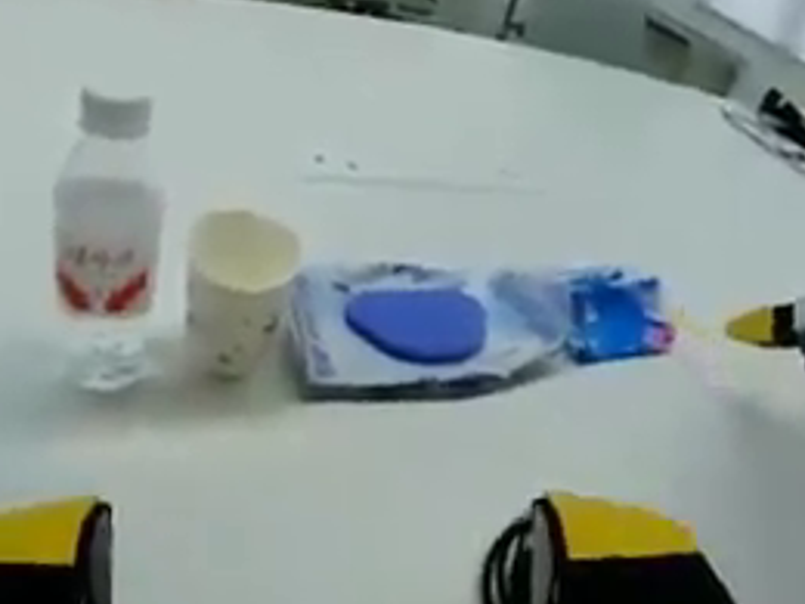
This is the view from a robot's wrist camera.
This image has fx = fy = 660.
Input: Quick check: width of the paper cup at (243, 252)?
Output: 5.2 cm
